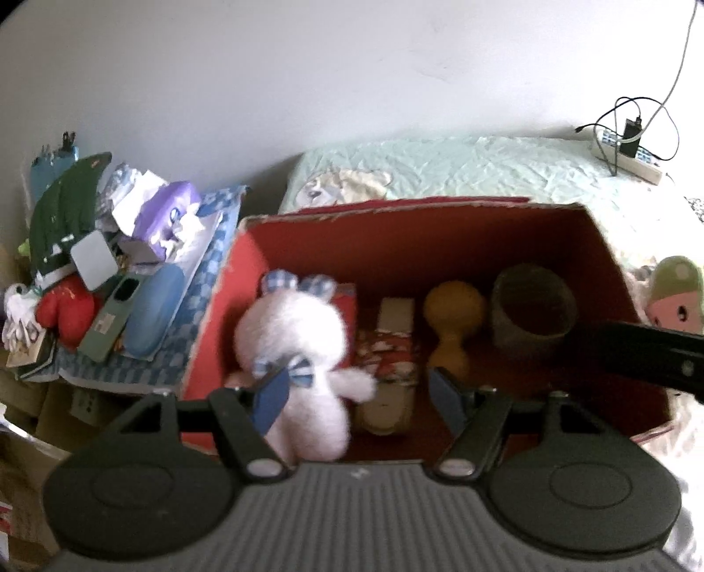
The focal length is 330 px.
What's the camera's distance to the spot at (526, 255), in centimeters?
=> ~27 centimeters
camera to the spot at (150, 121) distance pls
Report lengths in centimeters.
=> ~52 centimeters
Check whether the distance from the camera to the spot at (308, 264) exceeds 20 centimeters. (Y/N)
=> Y
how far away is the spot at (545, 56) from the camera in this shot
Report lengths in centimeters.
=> ~41 centimeters
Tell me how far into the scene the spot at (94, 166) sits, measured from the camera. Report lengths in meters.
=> ~0.43 meters
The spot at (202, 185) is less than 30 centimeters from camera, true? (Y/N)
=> N
